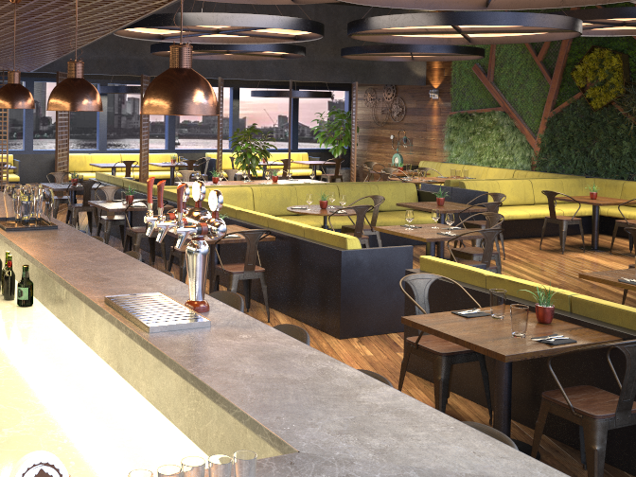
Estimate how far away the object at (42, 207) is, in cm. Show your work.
Edge pixels: (40, 183), (41, 225)
Physical size ≈ 22.0 cm
Size in the image = √((41 - 40)² + (225 - 183)²) = 42 px
Focal length ≈ 840 px
Distance = focal length × physical size / size in the image = 840 × 22.0 / 42 = 440.0 cm
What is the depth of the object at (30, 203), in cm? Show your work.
Edge pixels: (31, 184), (29, 222)
Physical size ≈ 21.1 cm
Size in the image = √((31 - 29)² + (222 - 184)²) = 38 px
Distance = focal length × physical size / size in the image = 840 × 21.1 / 38 = 466.4 cm
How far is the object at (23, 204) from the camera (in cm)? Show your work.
Edge pixels: (22, 185), (25, 225)
Physical size ≈ 21.3 cm
Size in the image = √((25 - 22)² + (225 - 185)²) = 40 px
Distance = focal length × physical size / size in the image = 840 × 21.3 / 40 = 447.3 cm
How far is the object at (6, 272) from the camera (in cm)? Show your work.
Edge pixels: (6, 251), (7, 300)
Physical size ≈ 28.7 cm
Size in the image = √((7 - 6)² + (300 - 251)²) = 49 px
Distance = focal length × physical size / size in the image = 840 × 28.7 / 49 = 492.0 cm
